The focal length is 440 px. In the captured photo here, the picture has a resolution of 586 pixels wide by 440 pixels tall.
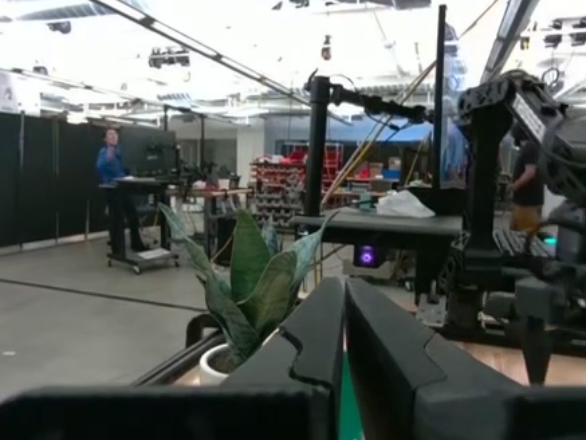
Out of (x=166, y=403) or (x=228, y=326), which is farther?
(x=228, y=326)

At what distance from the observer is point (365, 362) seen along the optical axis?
81mm

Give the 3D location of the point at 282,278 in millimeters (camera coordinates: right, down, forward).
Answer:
(-10, 55, 410)

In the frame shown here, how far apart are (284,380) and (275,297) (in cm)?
37.0

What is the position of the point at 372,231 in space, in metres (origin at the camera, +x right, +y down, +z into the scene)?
(0.185, 0.027, 1.008)

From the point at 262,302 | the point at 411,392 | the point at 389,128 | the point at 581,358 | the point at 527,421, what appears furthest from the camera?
the point at 389,128

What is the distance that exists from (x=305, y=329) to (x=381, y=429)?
0.069 feet

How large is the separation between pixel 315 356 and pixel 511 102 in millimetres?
608

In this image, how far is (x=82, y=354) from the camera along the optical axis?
2.291 meters

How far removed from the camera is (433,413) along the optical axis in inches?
2.01

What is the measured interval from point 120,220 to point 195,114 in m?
1.648

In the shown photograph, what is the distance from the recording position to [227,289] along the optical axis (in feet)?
1.511

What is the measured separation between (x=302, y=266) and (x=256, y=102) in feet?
15.931

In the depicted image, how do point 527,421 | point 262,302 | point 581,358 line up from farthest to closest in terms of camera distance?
point 581,358, point 262,302, point 527,421

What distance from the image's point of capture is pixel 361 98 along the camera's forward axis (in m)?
1.142

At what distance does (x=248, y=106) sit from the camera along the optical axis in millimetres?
5070

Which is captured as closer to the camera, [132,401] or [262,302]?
[132,401]

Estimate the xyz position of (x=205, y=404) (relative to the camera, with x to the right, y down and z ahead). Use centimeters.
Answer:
(-0.7, 1.5, 3.5)

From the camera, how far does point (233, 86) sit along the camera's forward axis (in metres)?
5.025

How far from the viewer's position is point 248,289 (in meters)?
0.445

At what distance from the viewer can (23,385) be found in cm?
199.3

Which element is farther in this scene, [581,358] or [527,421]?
[581,358]

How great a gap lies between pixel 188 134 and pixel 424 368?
5.355 m
